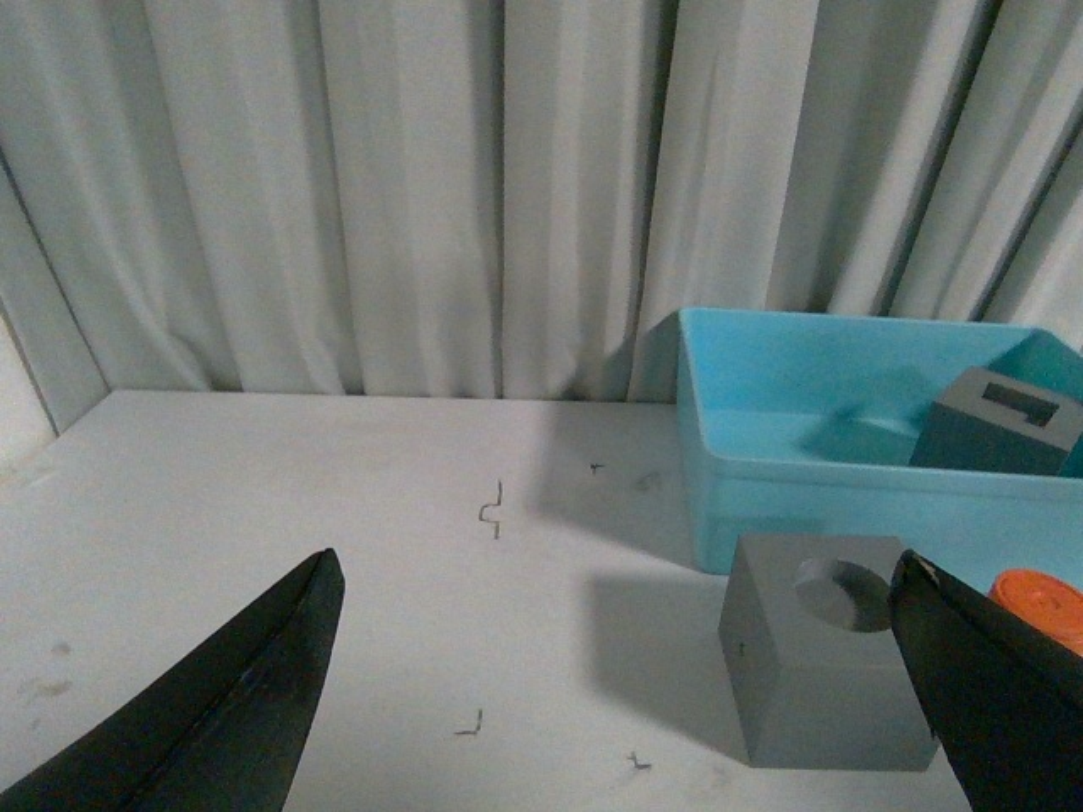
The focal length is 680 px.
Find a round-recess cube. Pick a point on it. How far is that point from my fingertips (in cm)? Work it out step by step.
Where the fingertips would meet: at (600, 558), depth ≈ 10.2 cm
Round-recess cube: at (824, 647), depth ≈ 30.9 cm
Ahead = object depth - fingertip depth = 30.9 - 10.2 = 20.7 cm
Right of the fingertips ≈ 12.2 cm
Down from the fingertips ≈ 8.5 cm
Straight-line distance = √(ahead² + right² + down²) = √(20.7² + 12.2² + 8.5²) = 25.5 cm
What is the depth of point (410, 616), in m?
0.430
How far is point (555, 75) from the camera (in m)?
0.484
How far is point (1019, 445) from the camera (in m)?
0.470
